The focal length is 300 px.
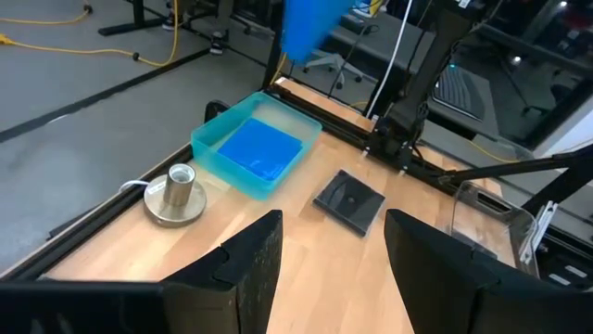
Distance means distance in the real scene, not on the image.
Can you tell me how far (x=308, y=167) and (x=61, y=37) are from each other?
254.0 centimetres

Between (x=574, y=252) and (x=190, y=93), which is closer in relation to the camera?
(x=574, y=252)

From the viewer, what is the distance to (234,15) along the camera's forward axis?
10.345ft

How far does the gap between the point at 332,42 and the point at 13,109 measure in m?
1.765

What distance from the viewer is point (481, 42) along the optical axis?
10.220 ft

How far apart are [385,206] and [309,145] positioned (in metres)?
0.221

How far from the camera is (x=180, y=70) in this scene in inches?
93.33

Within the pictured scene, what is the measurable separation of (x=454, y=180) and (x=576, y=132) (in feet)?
9.933

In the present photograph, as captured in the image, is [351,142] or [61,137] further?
[61,137]

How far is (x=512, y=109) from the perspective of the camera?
3.219m

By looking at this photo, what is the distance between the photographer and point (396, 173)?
778 millimetres

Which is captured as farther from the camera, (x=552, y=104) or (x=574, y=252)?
(x=552, y=104)

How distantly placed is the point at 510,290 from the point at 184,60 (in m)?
2.810

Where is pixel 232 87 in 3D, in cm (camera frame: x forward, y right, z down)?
(241.8, -54.1, -66.6)

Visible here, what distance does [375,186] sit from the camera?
28.18 inches

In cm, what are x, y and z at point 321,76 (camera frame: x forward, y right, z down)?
(298.4, 21.7, -93.2)

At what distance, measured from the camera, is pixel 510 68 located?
3088mm

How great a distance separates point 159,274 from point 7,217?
1273 millimetres

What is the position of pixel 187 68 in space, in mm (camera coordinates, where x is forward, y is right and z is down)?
(2438, -911, -832)

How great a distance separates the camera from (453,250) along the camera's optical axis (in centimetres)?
7.2

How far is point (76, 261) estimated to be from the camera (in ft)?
1.328

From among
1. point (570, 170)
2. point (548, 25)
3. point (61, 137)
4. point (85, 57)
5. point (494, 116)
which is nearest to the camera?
point (570, 170)

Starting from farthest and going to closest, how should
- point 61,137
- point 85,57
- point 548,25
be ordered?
1. point 548,25
2. point 85,57
3. point 61,137
